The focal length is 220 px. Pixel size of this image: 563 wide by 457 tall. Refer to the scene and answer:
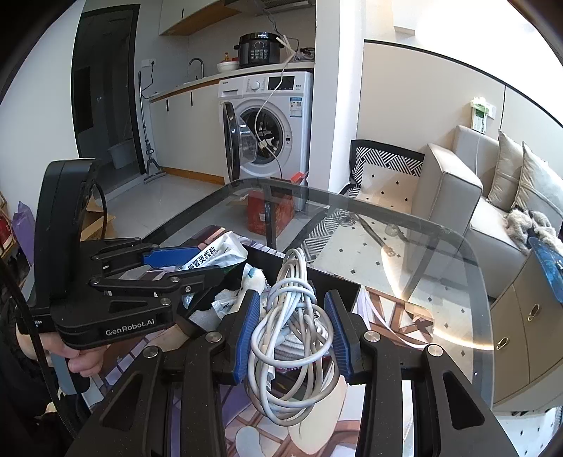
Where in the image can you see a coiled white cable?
(292,338)

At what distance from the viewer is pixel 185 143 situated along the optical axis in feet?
5.164

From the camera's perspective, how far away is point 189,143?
1.558m

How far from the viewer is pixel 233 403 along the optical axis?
173mm

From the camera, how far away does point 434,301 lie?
288 millimetres

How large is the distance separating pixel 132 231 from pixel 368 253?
4.724ft

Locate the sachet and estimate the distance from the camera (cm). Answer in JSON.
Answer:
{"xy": [218, 255], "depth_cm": 19.2}

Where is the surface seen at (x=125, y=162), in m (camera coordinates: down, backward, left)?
(-1.157, -2.224, 2.363)

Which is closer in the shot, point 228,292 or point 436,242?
point 228,292

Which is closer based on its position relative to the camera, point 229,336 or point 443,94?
point 229,336

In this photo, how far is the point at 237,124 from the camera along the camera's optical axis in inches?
33.21

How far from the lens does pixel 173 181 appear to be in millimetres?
1773

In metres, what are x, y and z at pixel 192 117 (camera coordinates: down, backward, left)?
(-1.004, -1.372, 0.793)

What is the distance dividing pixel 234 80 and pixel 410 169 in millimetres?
1286

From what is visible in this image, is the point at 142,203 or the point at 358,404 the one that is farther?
the point at 142,203

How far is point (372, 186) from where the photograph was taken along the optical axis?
4.977ft

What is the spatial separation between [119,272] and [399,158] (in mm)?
1581

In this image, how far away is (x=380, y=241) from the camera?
427 mm

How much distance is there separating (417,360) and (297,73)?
116.0cm
